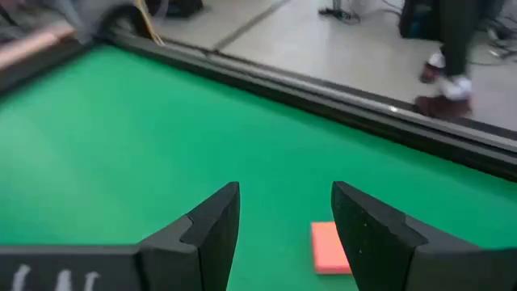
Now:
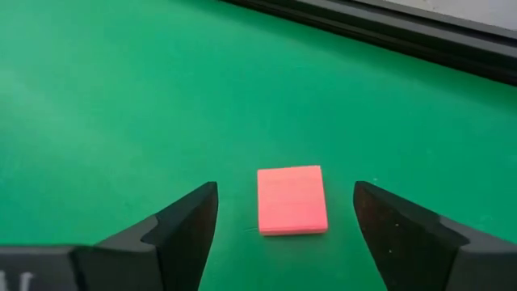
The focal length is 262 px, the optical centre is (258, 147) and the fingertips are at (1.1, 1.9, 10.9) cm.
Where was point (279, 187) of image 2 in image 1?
[326, 236]
